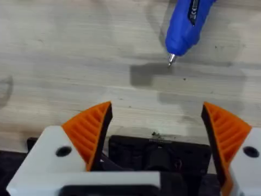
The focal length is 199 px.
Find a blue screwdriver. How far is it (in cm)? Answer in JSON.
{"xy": [186, 24], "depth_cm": 27.0}
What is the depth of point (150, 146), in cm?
38.1
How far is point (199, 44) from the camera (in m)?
0.32
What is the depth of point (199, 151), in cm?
38.3
